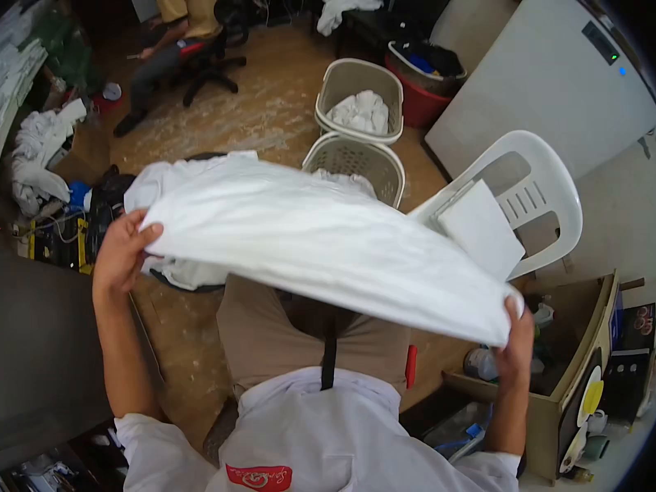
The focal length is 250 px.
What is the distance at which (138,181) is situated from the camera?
1.890ft

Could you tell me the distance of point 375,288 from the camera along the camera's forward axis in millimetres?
273

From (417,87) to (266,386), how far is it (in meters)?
1.34

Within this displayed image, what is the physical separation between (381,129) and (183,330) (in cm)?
119.1

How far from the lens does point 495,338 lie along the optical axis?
0.884 ft

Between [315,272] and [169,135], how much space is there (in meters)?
1.34

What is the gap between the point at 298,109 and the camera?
1.25 metres

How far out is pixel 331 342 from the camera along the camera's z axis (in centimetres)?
51.5

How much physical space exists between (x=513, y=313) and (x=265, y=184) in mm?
429

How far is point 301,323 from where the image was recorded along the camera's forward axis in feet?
2.94

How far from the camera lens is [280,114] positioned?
4.012 ft

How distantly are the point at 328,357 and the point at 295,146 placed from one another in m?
1.01

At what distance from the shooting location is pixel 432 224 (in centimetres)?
63.4

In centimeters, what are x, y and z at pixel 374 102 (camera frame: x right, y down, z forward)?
(21.6, -62.7, 96.8)

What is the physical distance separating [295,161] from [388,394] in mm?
1032

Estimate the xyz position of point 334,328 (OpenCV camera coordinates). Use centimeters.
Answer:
(2.9, 32.0, 95.2)

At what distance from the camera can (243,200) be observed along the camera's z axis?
329 mm

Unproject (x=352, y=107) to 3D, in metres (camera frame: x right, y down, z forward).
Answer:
(0.114, -0.591, 0.957)
